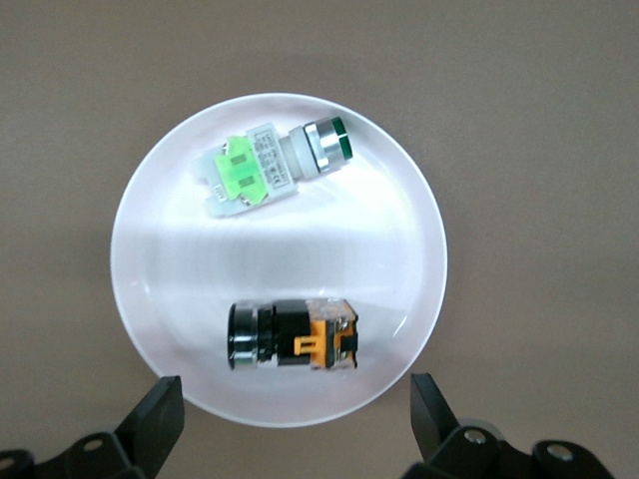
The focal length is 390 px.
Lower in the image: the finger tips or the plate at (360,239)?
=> the finger tips
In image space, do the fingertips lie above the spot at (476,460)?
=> yes
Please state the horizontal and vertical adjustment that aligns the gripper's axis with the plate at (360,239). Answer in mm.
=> right: 34 mm / up: 54 mm
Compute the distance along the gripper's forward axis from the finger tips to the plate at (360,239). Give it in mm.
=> about 67 mm
